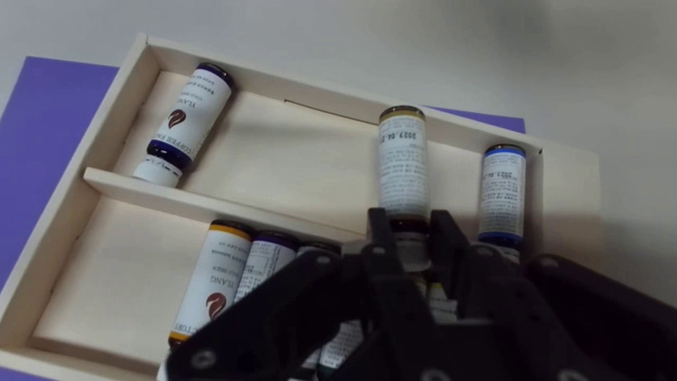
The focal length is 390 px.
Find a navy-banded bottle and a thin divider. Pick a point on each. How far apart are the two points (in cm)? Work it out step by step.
Navy-banded bottle: pixel (193, 114), depth ≈ 21.4 cm
Thin divider: pixel (222, 208), depth ≈ 19.8 cm
Gap in the image plane ≈ 5.6 cm
Depth gap = 21.4 − 19.8 = 1.6 cm
Distance = √(gap in the image plane² + depth gap²) = √(5.6² + 1.6²) = 5.8 cm
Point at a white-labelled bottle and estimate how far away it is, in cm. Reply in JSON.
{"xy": [404, 164], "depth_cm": 18.1}
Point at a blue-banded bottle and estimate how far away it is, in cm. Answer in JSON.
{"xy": [502, 193], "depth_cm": 22.5}
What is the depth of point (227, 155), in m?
0.23
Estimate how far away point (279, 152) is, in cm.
23.8
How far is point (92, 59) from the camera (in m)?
0.25
